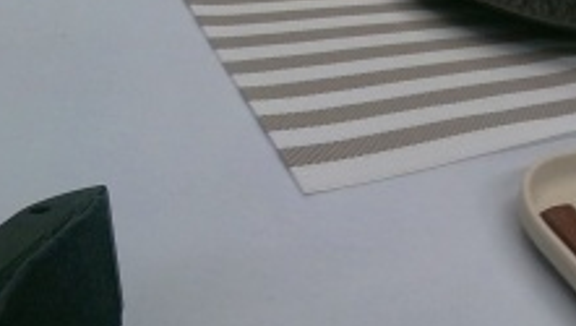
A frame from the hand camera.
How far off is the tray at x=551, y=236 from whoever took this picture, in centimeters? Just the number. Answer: 18.2
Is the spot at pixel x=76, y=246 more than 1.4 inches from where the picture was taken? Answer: Yes.
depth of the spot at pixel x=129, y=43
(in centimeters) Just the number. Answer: 28.0
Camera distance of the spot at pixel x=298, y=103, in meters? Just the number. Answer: 0.252
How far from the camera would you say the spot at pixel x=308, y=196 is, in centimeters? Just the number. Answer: 20.8
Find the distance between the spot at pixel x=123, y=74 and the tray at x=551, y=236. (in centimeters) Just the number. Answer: 18.9
